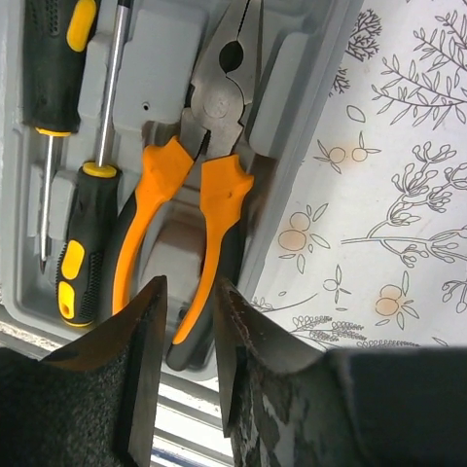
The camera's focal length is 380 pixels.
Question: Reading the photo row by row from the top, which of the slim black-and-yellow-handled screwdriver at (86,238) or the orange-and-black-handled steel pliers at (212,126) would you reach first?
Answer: the orange-and-black-handled steel pliers

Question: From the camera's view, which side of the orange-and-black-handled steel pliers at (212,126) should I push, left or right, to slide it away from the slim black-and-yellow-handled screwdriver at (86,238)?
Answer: left

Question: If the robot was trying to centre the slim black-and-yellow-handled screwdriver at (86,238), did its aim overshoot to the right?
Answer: yes

